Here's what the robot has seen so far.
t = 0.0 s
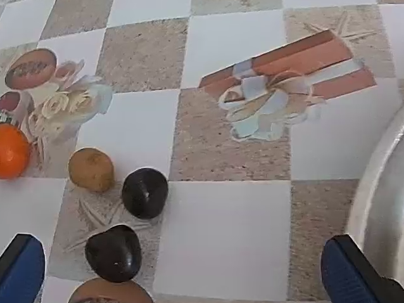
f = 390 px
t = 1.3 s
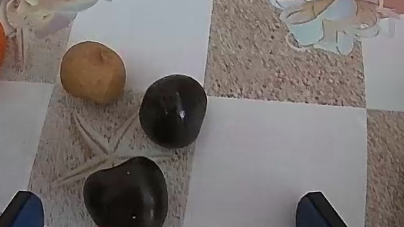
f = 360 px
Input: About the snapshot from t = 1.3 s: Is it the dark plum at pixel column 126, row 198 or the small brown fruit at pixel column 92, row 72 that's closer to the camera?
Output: dark plum
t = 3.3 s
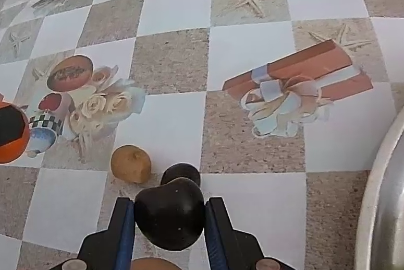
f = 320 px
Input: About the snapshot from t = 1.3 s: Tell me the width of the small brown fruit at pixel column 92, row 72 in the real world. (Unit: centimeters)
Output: 2.7
